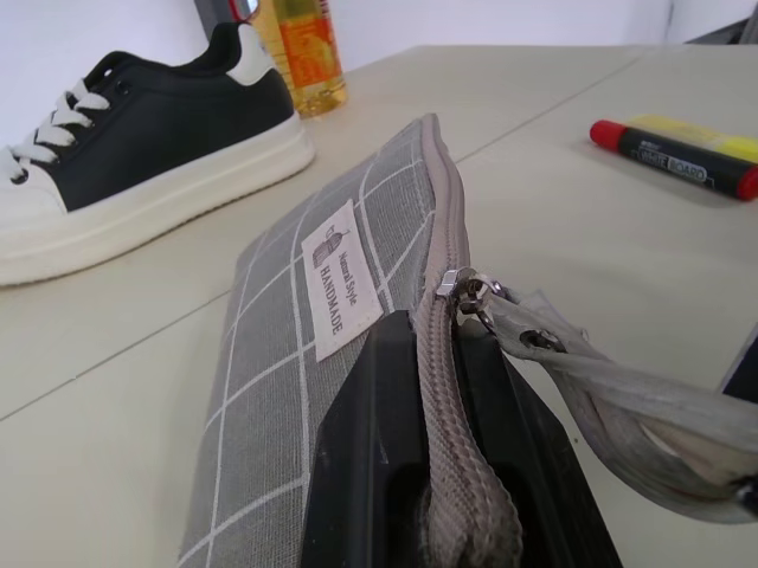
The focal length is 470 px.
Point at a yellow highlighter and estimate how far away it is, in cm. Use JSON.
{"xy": [738, 147], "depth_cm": 25.6}
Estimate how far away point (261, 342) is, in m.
0.157
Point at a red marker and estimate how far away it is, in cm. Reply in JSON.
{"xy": [725, 174], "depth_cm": 24.0}
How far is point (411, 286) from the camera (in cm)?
10.6
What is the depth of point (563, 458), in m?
0.062
